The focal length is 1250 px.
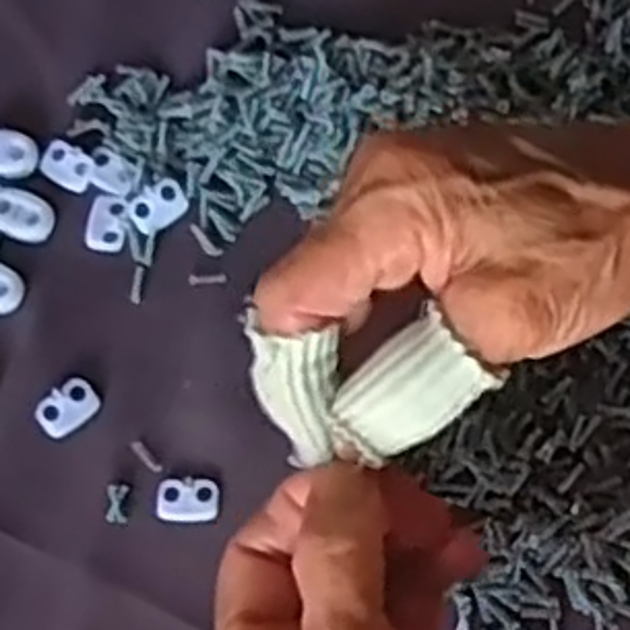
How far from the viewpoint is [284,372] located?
0.977 ft

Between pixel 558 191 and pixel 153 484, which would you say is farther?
pixel 153 484

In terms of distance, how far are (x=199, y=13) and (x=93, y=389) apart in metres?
0.135

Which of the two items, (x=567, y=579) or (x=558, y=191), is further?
(x=567, y=579)

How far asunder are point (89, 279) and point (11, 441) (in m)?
0.058

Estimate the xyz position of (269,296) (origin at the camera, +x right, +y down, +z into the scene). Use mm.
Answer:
(-10, -4, 293)

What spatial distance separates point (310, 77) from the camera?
0.424m

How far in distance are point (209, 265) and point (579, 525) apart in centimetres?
14.3

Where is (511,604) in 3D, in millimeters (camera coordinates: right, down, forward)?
(58, 86, 364)

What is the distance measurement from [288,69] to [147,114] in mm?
49

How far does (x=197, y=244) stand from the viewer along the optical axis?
0.412 m

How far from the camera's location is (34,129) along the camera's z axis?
16.80 inches

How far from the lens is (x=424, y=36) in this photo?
43.1 cm

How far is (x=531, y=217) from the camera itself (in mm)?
284

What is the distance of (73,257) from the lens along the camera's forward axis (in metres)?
0.412

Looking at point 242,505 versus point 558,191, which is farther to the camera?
point 242,505

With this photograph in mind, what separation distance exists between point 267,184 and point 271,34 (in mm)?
54

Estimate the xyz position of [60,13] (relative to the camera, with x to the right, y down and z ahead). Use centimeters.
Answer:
(-8.5, -10.0, 44.2)

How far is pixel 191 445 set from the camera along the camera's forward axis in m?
0.388

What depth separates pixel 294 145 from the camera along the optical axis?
0.418 metres
